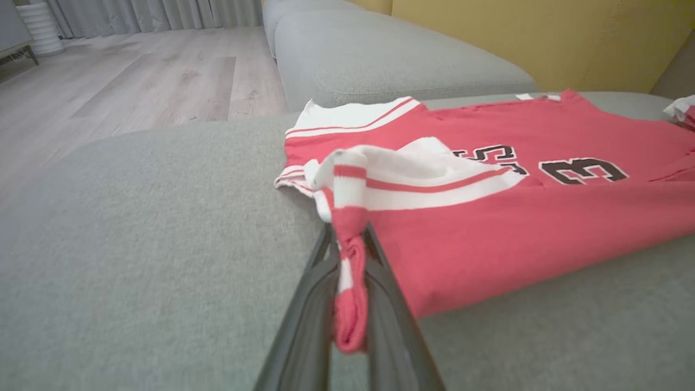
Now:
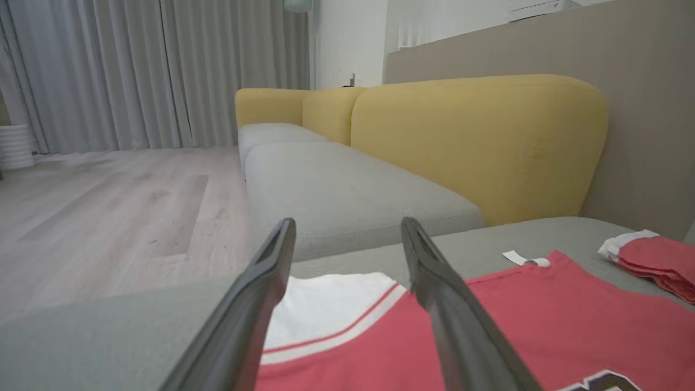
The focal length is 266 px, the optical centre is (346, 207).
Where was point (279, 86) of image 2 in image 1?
out of view
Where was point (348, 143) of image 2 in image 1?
[389, 12]
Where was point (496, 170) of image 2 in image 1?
[566, 34]
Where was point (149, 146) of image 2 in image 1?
[170, 27]
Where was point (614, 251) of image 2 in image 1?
[684, 108]
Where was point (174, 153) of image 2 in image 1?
[197, 35]
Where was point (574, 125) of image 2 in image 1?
out of view
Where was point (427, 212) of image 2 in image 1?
[478, 76]
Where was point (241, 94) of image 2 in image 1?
out of view
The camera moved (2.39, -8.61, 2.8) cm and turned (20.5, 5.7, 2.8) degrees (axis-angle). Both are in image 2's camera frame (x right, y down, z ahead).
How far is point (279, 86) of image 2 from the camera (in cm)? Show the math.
In image 1: out of view, so can't triangulate
Estimated depth ≈ 325.2 cm
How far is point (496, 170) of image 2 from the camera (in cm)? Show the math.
In image 1: (566, 34)
Lens distortion: too large to triangulate
Estimated depth ≈ 70.2 cm
